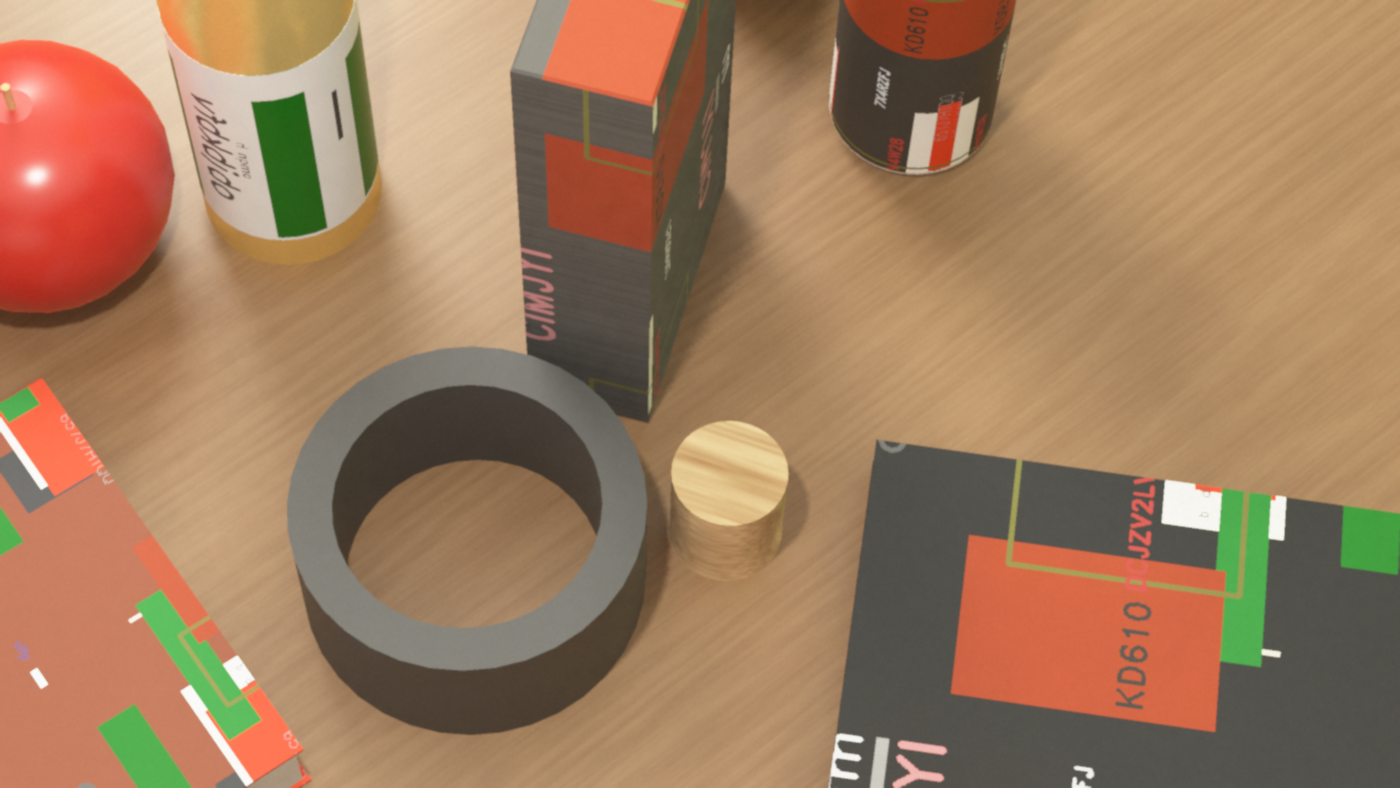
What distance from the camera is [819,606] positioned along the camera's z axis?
34.03 inches

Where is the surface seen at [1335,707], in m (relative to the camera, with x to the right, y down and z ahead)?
(0.182, 0.090, 0.837)

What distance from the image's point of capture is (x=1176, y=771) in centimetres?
82.7

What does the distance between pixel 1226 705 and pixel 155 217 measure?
345 mm

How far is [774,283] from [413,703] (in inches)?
7.21

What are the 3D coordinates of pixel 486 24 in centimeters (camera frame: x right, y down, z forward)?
(-7.0, -12.1, 96.0)

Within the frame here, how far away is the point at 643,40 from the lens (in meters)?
0.747

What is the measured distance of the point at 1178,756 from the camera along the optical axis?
82.9 centimetres

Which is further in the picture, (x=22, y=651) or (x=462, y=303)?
(x=462, y=303)

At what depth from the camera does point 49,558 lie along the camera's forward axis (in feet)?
2.753

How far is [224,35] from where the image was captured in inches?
31.77

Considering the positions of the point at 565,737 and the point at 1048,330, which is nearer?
the point at 565,737

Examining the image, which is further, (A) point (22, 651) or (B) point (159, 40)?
(B) point (159, 40)

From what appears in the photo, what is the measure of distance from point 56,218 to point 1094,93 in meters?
0.335

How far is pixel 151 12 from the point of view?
95.9 centimetres

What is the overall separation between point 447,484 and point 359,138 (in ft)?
0.352

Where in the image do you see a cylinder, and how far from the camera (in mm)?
[727,500], 838 mm

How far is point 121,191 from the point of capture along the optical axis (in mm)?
858
